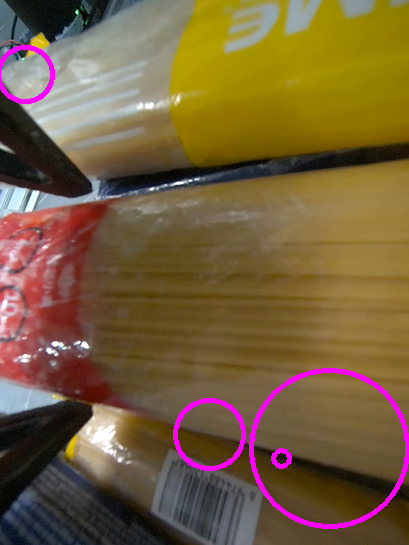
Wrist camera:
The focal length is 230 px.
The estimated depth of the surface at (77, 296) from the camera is 7cm.
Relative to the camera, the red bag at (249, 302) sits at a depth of 6cm.
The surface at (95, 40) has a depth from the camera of 10cm.
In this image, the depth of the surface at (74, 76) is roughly 10cm.
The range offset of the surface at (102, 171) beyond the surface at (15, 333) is 2cm.
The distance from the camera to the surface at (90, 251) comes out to 8cm.
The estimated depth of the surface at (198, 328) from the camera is 6cm.
